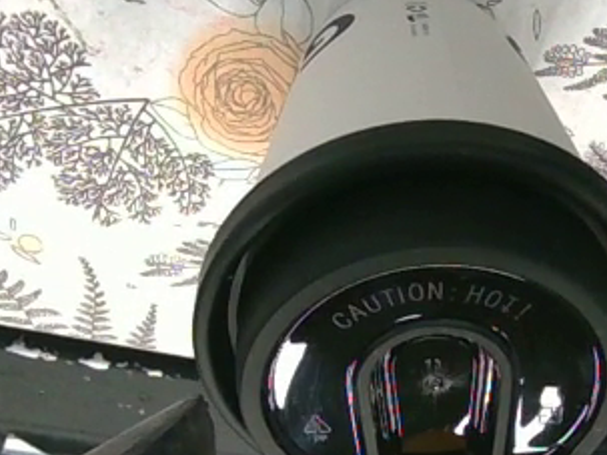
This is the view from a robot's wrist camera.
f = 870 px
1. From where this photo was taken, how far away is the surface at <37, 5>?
The camera is 9.7in from the surface at <37, 5>.
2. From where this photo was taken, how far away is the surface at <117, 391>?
The camera is 13.1in from the surface at <117, 391>.
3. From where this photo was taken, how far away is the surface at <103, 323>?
The camera is 12.3in from the surface at <103, 323>.
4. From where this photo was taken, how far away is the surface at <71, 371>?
The camera is 12.8in from the surface at <71, 371>.
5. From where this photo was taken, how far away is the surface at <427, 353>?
The camera is 5.9in from the surface at <427, 353>.
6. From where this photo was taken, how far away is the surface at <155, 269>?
The camera is 11.7in from the surface at <155, 269>.
